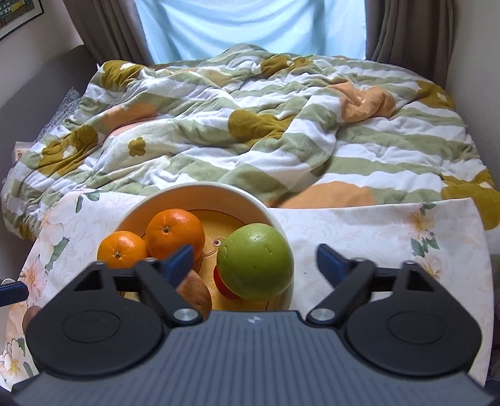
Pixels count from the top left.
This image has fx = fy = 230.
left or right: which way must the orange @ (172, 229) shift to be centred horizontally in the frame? Right
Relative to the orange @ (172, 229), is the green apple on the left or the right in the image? Right
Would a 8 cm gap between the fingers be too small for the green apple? No
